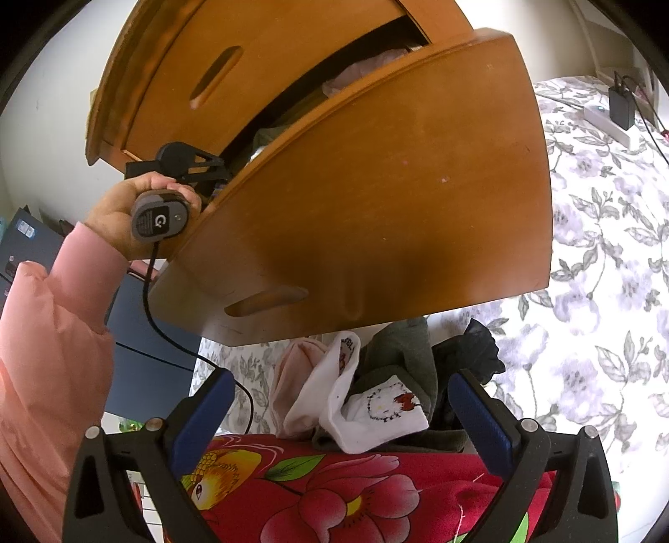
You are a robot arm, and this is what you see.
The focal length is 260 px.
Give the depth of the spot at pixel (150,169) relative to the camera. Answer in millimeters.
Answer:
169
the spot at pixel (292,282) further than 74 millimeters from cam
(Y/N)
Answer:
Y
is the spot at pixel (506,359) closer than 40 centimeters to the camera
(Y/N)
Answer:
Y
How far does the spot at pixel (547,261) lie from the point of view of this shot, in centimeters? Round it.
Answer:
10
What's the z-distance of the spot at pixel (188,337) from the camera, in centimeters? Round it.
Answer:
144
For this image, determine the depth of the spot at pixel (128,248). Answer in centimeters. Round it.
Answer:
12
